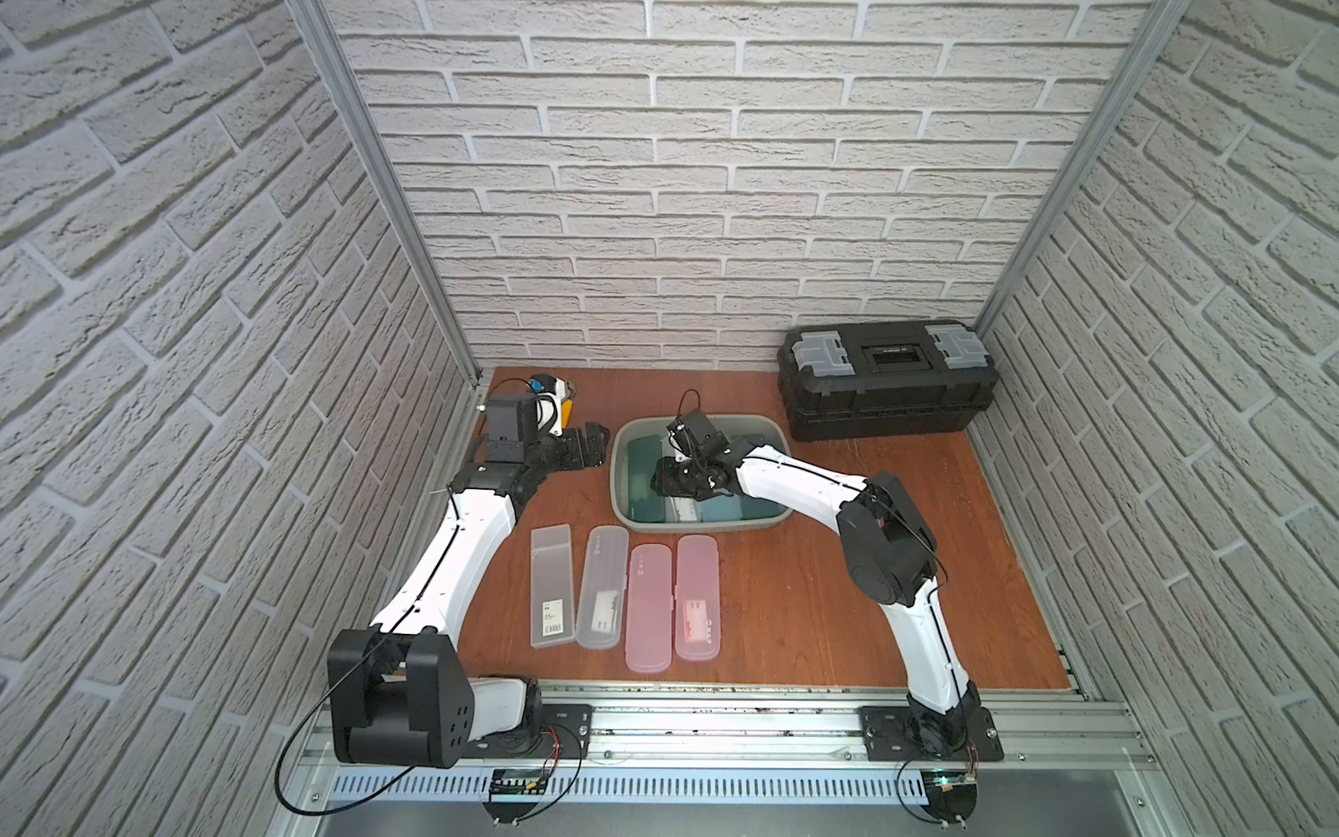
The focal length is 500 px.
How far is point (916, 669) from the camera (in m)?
0.638
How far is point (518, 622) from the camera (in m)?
0.861
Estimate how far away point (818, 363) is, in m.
1.013
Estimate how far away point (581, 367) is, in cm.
124.5
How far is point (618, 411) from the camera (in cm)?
119.7
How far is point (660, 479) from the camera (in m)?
0.864
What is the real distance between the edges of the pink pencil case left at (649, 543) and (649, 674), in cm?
22.0
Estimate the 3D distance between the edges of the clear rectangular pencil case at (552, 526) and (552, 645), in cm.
21.0
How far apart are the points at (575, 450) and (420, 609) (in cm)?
33.4
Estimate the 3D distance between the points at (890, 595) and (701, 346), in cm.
77.9
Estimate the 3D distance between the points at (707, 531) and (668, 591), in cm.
13.8
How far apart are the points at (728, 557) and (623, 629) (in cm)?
22.7
